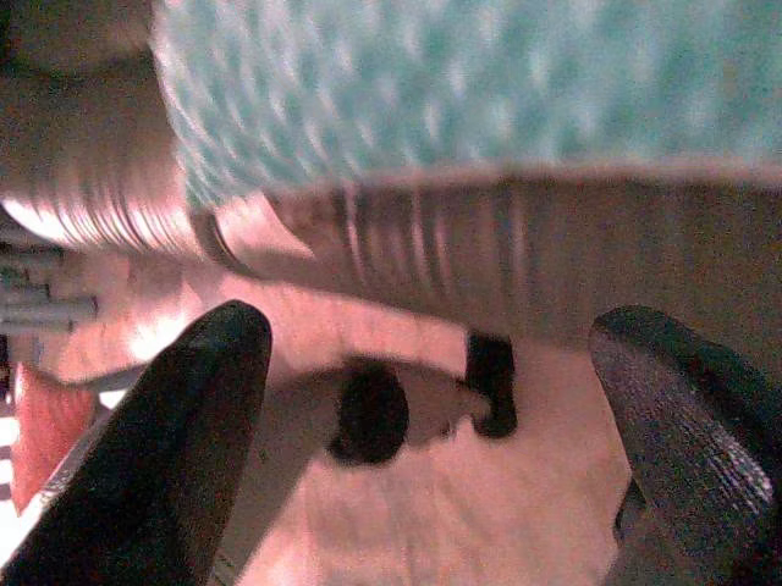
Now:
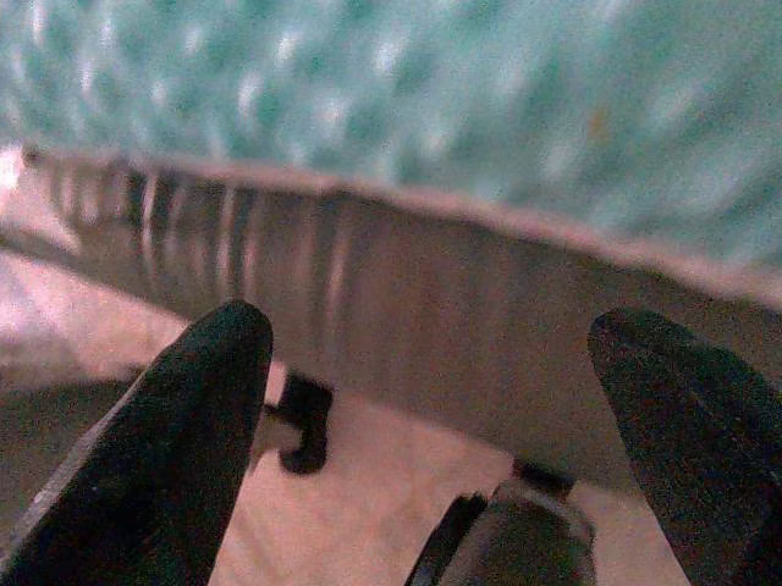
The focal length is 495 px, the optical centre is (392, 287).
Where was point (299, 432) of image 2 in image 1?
[488, 398]
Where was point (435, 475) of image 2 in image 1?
hidden
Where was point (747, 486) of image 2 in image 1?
on the gripper
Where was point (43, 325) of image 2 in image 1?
hidden
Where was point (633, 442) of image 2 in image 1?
on the gripper
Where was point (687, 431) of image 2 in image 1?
on the gripper
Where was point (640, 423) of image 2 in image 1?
on the gripper
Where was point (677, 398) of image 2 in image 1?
on the gripper
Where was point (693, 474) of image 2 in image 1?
on the gripper
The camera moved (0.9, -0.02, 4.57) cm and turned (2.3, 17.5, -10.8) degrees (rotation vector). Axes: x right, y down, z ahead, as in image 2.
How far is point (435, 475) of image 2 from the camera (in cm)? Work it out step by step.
In image 1: hidden, so can't triangulate
Depth by eye ~ 70.1 cm
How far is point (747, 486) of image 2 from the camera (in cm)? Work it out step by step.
In image 1: it moves with the camera, so can't triangulate
Depth by eye ~ 6.1 cm
